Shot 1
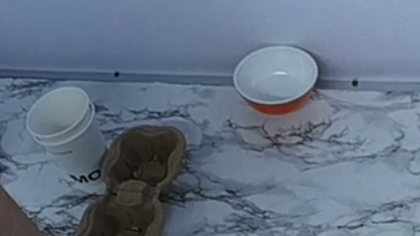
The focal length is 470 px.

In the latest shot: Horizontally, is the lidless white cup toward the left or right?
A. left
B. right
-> A
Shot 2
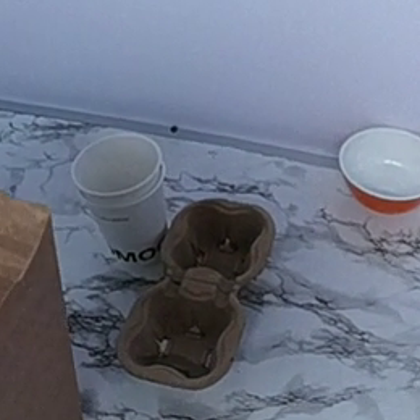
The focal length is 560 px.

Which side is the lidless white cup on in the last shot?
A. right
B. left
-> B
